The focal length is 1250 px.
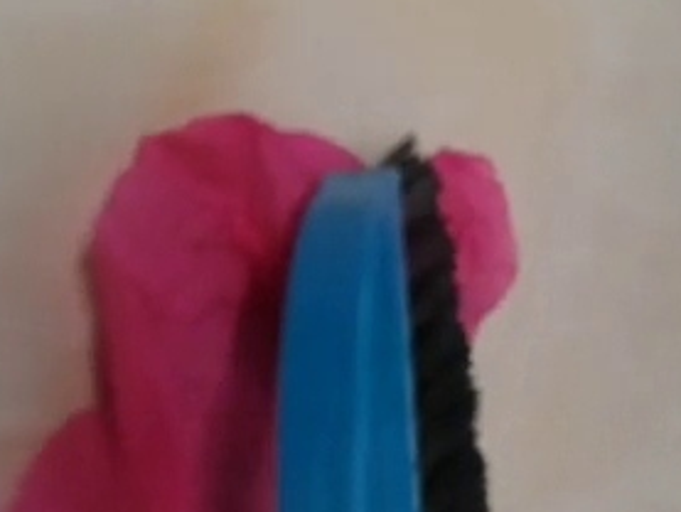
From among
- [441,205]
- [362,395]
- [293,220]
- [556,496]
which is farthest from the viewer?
[556,496]

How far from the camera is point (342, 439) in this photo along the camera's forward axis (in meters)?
0.112

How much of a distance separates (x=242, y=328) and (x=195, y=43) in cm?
3.4

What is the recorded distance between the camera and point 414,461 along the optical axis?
0.137m

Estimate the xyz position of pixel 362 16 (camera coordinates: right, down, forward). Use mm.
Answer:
(3, -31, 162)

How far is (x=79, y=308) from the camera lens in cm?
13.4

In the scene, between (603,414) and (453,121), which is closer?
(453,121)

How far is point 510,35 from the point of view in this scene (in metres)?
0.184

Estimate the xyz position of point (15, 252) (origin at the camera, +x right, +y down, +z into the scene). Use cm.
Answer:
(-3.4, 0.0, 12.8)

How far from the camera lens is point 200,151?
5.45 inches

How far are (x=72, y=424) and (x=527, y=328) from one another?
0.081m

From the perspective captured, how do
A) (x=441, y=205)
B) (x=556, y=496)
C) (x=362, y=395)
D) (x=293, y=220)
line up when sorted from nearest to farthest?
(x=362, y=395)
(x=293, y=220)
(x=441, y=205)
(x=556, y=496)

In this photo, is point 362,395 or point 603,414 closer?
point 362,395

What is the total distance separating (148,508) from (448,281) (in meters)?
0.047

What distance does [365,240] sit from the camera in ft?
0.418

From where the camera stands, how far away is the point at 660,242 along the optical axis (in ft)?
0.709

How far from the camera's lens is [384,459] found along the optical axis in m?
0.133

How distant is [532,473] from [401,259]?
68mm

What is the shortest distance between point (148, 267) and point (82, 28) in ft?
0.088

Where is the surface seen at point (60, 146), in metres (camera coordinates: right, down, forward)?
(-0.030, -0.012, 0.131)

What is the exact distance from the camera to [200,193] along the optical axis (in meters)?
0.137

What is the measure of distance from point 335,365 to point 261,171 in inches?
1.26

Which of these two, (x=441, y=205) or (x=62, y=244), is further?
(x=441, y=205)
